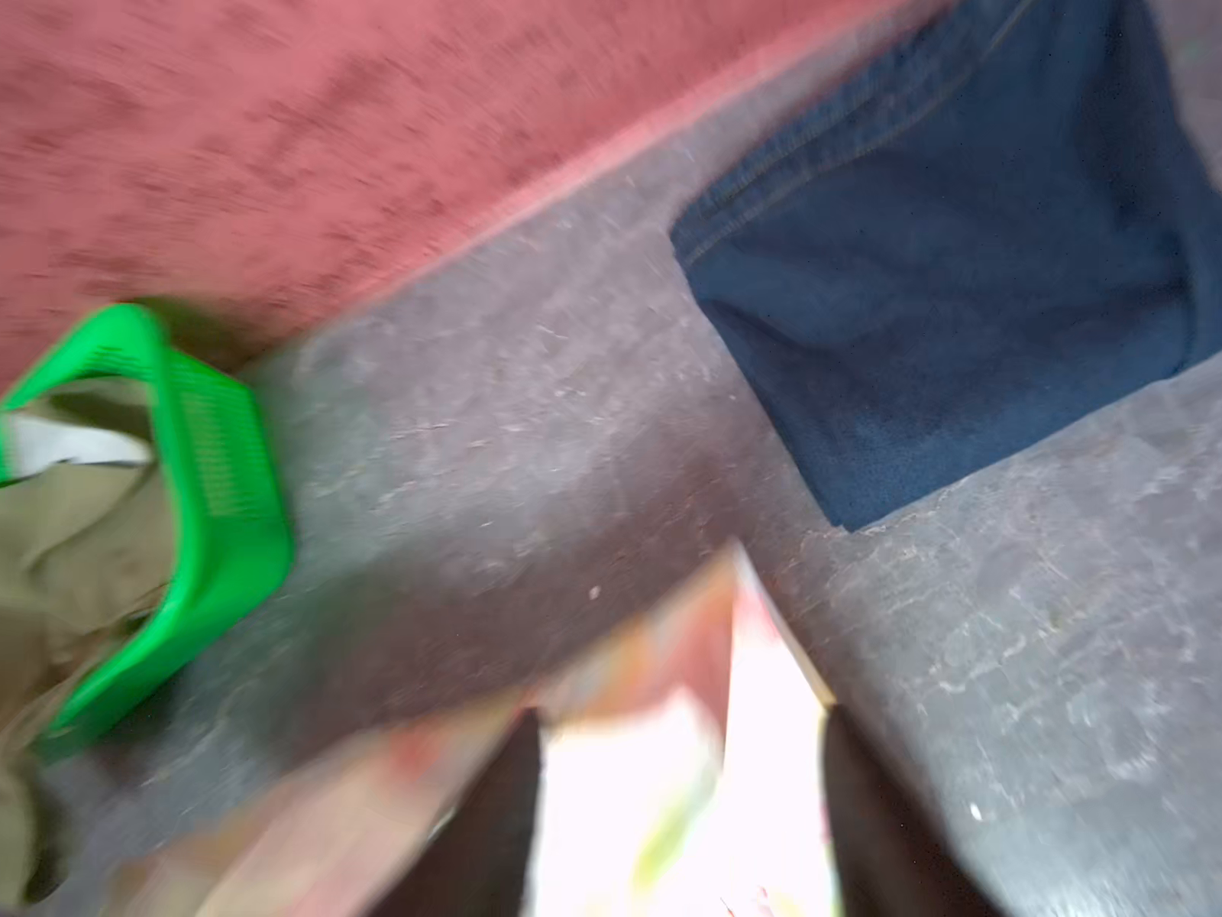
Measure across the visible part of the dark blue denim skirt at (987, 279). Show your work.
Actual size ≈ 21.6 cm
Edges: (873, 59), (1064, 426)
Size in the image = sqrt((1064 - 873)^2 + (426 - 59)^2) = 414 px
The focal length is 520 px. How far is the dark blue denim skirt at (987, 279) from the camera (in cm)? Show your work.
Distance from the camera = focal length * actual size / size in the image = 520 * 21.6 / 414 = 27.1 cm
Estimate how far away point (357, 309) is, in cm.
45.5
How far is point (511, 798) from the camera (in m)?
0.077
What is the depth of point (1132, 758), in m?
0.241
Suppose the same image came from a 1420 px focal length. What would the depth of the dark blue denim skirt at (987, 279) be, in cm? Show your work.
Distance from the camera = focal length * actual size / size in the image = 1420 * 21.6 / 414 = 74.1 cm
